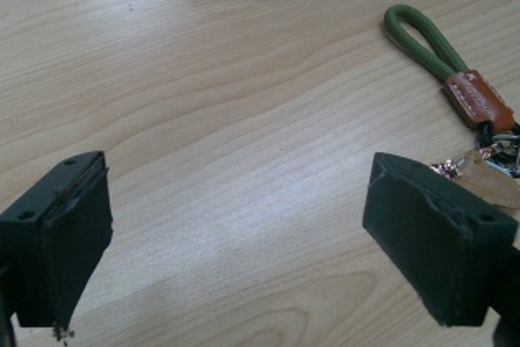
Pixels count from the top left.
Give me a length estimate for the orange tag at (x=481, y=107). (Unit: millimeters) about 41 millimeters
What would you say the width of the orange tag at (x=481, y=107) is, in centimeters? about 2.4 centimeters
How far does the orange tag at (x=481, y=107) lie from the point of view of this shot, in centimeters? about 19.6 centimeters
